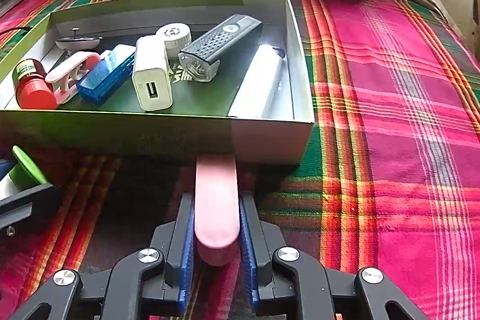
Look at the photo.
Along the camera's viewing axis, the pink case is 4.2 in out.
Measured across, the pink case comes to 0.7 in.
